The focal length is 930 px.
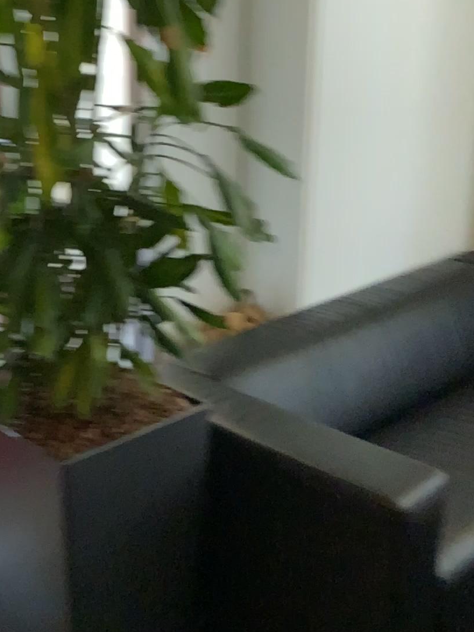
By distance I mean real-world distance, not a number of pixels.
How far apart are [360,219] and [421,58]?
0.57 m

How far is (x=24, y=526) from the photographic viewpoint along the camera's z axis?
6.41 ft

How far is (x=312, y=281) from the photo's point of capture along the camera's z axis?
291cm

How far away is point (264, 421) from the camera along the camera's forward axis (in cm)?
213

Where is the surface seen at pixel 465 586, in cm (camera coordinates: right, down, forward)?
(50, 60, 209)

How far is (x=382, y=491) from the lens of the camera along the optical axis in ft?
6.21

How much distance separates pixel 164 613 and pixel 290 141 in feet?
4.58

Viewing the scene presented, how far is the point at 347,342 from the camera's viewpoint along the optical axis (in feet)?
8.75

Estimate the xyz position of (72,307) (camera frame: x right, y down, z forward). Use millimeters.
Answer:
(-297, -15, 1673)

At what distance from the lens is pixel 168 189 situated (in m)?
1.62

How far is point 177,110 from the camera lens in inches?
64.6

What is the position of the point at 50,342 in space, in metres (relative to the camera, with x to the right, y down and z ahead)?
(-0.35, 0.05, 1.72)

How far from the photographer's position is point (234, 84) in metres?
1.73

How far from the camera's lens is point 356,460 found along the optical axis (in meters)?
2.00

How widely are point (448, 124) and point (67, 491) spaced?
2.06 meters
